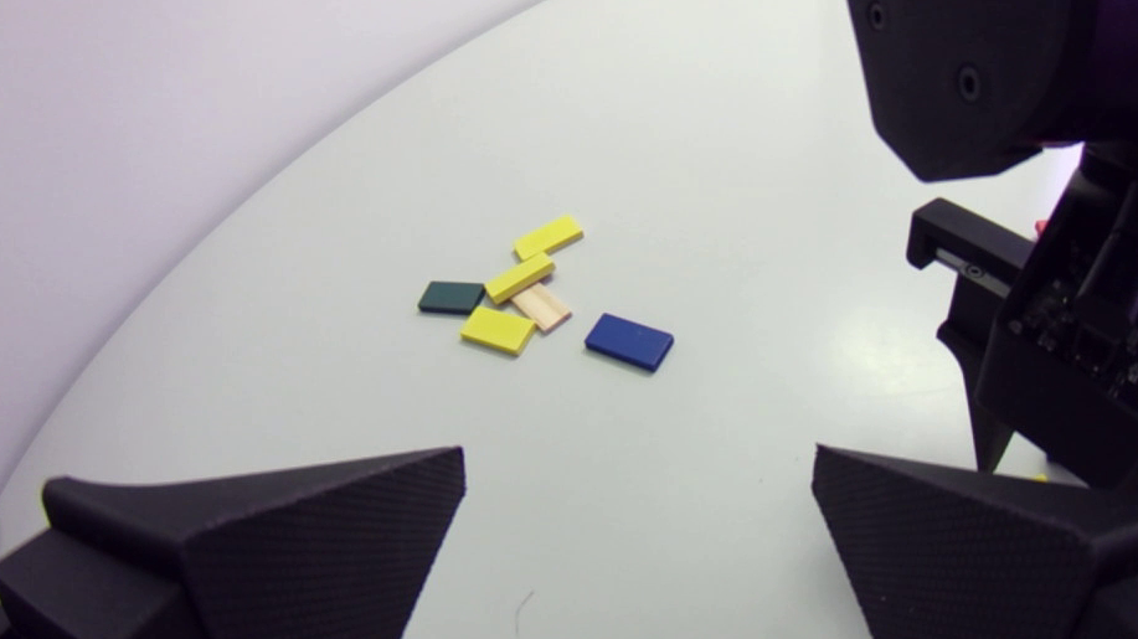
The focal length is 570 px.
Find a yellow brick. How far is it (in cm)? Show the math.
Position in the image: (545, 240)
Opposite edges: (516, 255), (577, 224)
Span in the image = sqrt((577 - 516)**2 + (255 - 224)**2) = 68 px
Physical span ~ 4.3 cm
Distance = focal length * physical span / span in the image = 570 * 4.3 / 68 = 36.0 cm
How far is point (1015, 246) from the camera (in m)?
0.15
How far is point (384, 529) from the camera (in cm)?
7.8
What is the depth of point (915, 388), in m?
0.24
